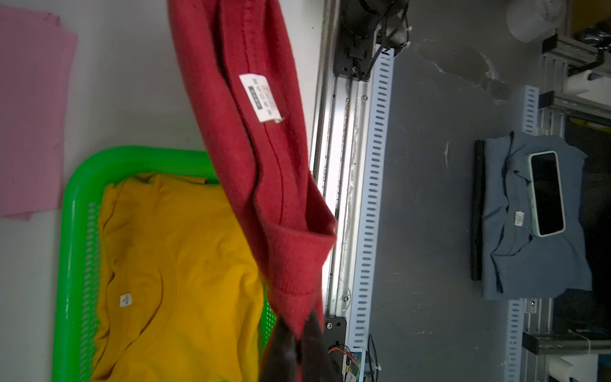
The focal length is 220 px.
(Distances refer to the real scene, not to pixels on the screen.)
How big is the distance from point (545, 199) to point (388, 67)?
39.4 cm

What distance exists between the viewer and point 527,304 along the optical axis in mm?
510

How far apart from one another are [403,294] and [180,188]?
438 mm

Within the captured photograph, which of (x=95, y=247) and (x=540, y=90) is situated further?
(x=540, y=90)

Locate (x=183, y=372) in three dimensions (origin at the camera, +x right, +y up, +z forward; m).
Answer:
(-0.180, -0.251, 0.333)

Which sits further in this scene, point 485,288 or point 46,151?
point 485,288

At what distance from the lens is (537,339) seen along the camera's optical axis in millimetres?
489

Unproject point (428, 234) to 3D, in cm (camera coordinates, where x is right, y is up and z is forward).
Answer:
(24.5, -8.0, 45.4)

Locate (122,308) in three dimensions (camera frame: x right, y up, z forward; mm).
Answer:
(-240, -144, 291)

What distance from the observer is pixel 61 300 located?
239mm

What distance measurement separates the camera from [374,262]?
430 mm

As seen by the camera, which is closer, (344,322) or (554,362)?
(344,322)

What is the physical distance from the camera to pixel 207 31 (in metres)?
0.100

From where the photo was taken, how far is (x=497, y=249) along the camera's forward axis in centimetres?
44.5

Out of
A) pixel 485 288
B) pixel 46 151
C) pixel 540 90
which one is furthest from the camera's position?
pixel 540 90

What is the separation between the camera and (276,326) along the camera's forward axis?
8.0 cm

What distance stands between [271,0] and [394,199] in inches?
15.27

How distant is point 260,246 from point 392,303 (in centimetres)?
43.2

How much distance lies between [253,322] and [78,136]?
1.227 feet

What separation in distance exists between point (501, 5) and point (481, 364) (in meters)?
0.724

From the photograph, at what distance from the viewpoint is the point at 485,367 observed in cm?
48.8

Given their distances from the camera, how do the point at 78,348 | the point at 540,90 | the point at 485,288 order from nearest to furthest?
the point at 78,348
the point at 485,288
the point at 540,90

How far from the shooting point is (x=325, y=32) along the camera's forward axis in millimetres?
408
